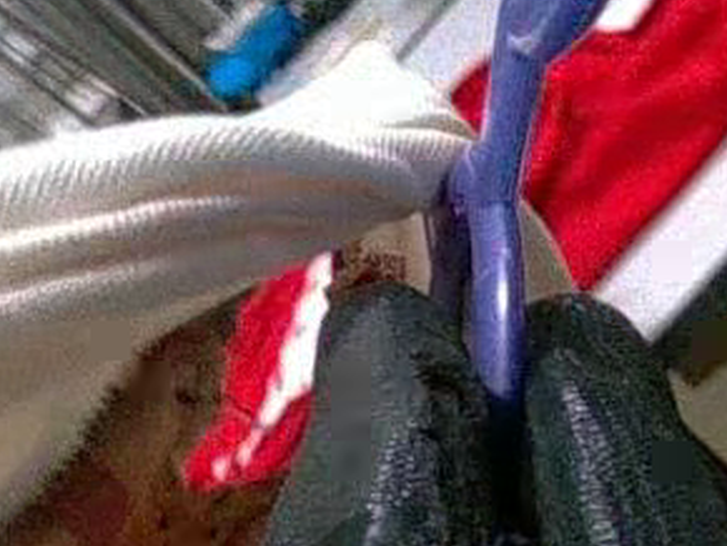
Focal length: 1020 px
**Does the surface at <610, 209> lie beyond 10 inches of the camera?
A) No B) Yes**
B)

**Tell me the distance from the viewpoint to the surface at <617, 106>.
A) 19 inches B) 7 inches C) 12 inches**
A)

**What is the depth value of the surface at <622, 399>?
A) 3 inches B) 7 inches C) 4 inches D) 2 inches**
A)

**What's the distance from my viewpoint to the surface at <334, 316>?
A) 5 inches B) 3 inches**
B)

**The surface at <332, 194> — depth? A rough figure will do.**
4 inches

